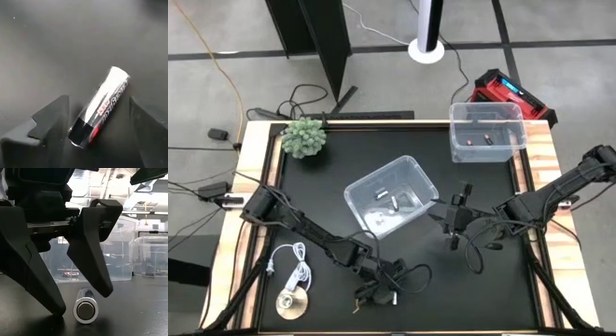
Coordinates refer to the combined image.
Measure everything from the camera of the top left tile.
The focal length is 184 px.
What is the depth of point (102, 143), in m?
0.102
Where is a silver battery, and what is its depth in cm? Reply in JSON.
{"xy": [102, 106], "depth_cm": 10.2}
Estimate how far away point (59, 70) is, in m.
0.118
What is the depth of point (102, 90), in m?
0.105
